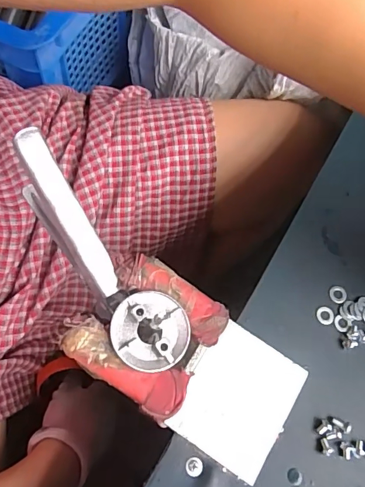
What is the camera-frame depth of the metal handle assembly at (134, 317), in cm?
26.2
